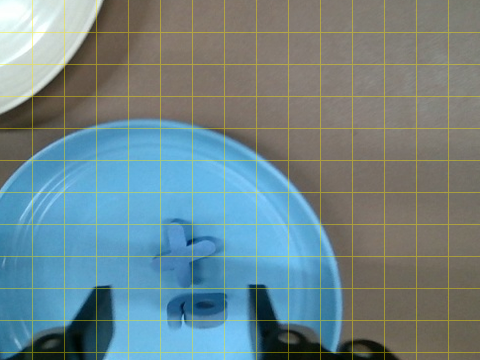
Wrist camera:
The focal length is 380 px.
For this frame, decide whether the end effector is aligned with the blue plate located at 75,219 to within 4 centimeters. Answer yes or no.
No.
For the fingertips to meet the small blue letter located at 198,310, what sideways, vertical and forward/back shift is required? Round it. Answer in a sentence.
It's 1 centimeter right, 3 centimeters down and 4 centimeters forward.
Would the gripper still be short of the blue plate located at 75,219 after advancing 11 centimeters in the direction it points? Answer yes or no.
No.
